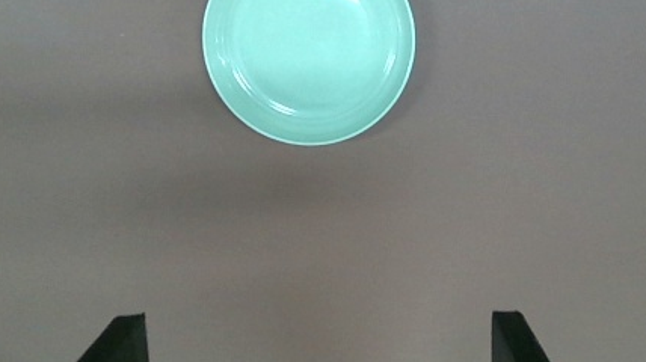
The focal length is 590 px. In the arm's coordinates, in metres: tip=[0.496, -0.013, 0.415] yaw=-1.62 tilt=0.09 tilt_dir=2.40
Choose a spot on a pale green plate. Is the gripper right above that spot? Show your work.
Pale green plate: pixel (310, 26)
Spot straight below the gripper: (367, 93)
Gap right in the image ≈ -0.055 m
Gap up in the image ≈ 0.064 m
Image right, in the arm's axes = (cos(yaw), sin(yaw)) = (cos(-1.62), sin(-1.62)) = (-0.049, -0.999)
Image up, in the arm's axes = (-sin(yaw), cos(yaw)) = (0.999, -0.049)
Move = gap right · image right + gap up · image up = -0.055 · (-0.049, -0.999) + 0.064 · (0.999, -0.049) = (0.067, 0.052) m
Target = tip + move = (0.496, -0.013) + (0.067, 0.052) = (0.563, 0.039) m
Length of the move = √(0.067² + 0.052²) = 0.085 m
Lined up (within 0.02 m)? 0.085 ≥ 0.02, so no
